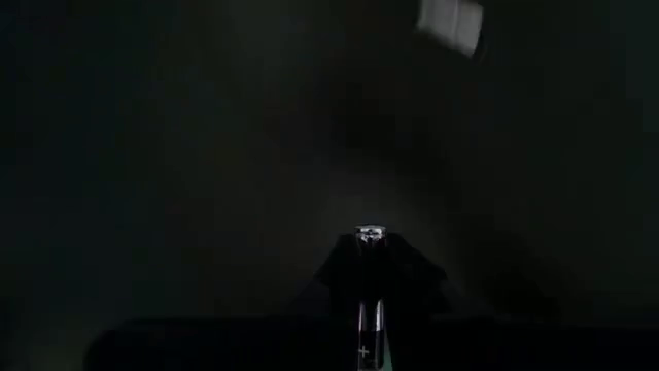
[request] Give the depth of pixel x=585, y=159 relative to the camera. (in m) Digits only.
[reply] 0.179
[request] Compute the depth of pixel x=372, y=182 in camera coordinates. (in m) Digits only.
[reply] 0.191
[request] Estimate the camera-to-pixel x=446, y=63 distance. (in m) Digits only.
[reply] 0.170
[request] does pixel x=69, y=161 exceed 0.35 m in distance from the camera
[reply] nope
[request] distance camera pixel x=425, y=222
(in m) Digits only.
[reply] 0.195
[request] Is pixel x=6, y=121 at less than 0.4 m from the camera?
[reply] yep
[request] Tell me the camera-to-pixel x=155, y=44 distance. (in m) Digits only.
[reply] 0.177
